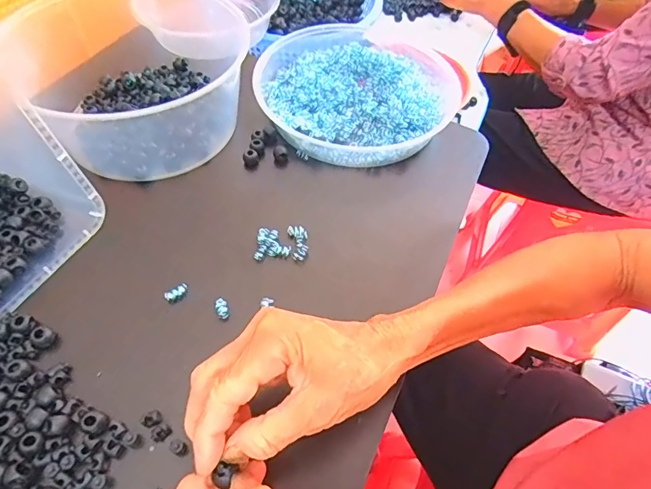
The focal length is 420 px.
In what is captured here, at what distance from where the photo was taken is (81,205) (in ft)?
1.235

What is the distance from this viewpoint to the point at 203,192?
0.435m

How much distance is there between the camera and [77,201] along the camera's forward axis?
0.374 metres

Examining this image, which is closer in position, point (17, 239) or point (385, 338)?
point (385, 338)

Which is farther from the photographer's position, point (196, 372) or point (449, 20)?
point (449, 20)

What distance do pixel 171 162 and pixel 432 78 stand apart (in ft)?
1.028

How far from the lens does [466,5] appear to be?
0.783 meters

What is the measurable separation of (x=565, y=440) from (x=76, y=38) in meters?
0.703

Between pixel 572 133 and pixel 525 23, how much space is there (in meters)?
0.206

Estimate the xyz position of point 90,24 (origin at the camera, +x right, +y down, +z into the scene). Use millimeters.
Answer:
(-294, -274, 522)

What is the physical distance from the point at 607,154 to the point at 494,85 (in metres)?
0.377

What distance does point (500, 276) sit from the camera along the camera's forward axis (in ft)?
0.996

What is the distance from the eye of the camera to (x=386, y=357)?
244 mm

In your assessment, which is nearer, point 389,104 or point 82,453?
point 82,453

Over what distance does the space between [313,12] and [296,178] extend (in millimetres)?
408

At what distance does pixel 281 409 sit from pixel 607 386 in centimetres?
70.6

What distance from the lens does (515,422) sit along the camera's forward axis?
470 millimetres

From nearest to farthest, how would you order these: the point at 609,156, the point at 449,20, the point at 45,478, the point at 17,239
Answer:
the point at 45,478 < the point at 17,239 < the point at 609,156 < the point at 449,20

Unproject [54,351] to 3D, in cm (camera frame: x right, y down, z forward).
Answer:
(-21.3, 8.4, 32.8)

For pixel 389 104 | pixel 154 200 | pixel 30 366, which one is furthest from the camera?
pixel 389 104

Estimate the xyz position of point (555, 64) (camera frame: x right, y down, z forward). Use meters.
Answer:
(0.364, -0.284, 0.660)

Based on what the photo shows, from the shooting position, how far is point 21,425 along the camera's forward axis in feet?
0.918

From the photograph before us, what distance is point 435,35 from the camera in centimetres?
81.2
